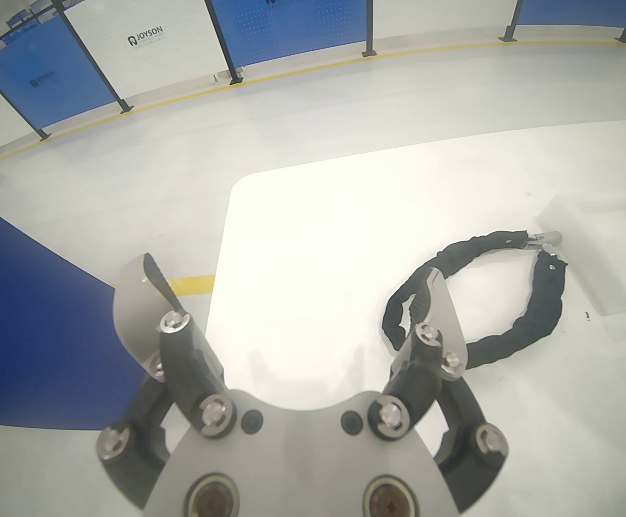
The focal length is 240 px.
**Say the depth of the spot at [271, 70]. (Unit: meters)**
Estimated at 2.62 m.

**closest to cam between the spot at [202, 108] and the spot at [281, 222]?**
Should be the spot at [281, 222].

**checking depth order, the spot at [118, 135] or the spot at [538, 123] nearer the camera?**
Looks like the spot at [538, 123].

**What's the camera's distance to the spot at [345, 27]? (Unit: meters)**
It's 2.30 m away.

**Camera distance of the spot at [468, 54]? (Unit: meters)**
It's roughly 2.21 m from the lens.

**If you measured straight from the spot at [202, 108] to the spot at [538, 123] with a ruler, what would you get? (Unit: meters)**
Roughly 2.88 m.

